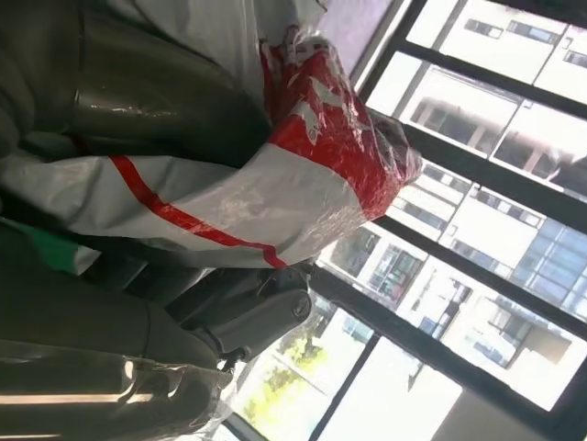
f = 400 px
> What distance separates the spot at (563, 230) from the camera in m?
1.71 m.
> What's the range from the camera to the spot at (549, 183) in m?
1.77 m.
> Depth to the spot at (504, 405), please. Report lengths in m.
1.66 m.
